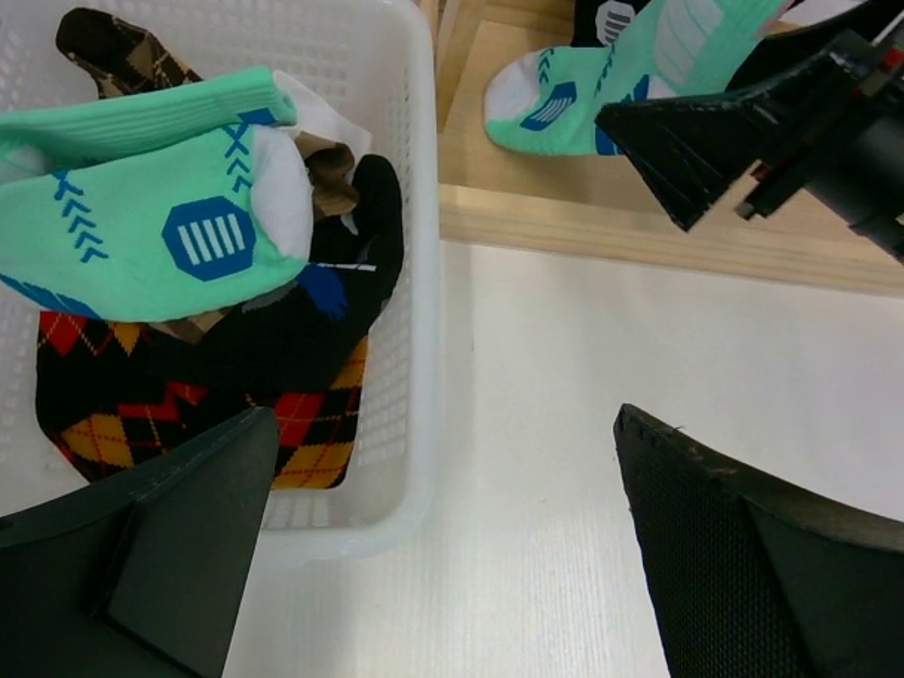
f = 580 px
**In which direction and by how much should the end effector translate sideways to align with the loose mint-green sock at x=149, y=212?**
Roughly 15.0 centimeters to the left.

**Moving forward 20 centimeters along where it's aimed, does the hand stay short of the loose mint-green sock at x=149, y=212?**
no

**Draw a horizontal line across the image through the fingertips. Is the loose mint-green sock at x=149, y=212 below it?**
No.

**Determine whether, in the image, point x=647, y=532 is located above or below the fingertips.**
In the image, point x=647, y=532 is below the fingertips.

